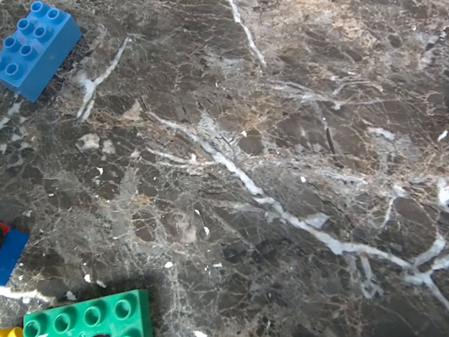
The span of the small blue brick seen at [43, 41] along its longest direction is 6.3 cm.
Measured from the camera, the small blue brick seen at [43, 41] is 21.9 cm away.
